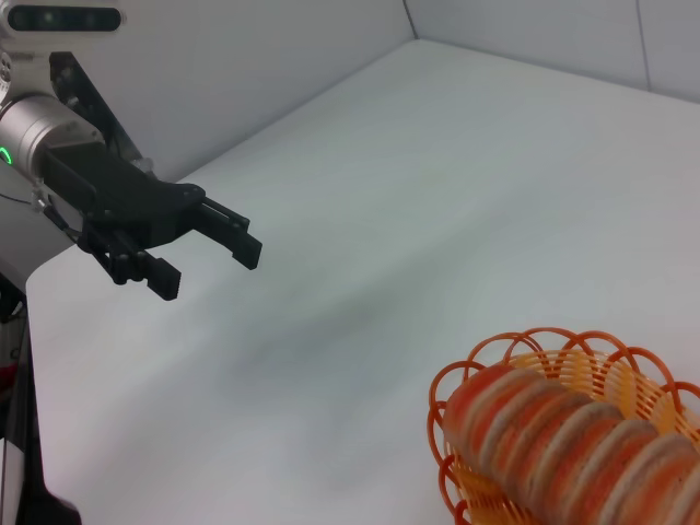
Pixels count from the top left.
Prompt: Guess how far the surface at (363, 373) is from the lens.
Response: 458 mm

Prompt: quick q: the surface at (664, 142) under 300 mm from the cam? Yes or no?
Response: no

Prompt: Is the surface at (407, 42) in excess of 660 mm from the lens? Yes or no?
Response: yes

Prompt: what depth is the surface at (328, 156) at
Response: 749 mm

Prompt: is the surface at (406, 366) nearer to camera compared to the surface at (158, 91)
Yes or no?
Response: yes

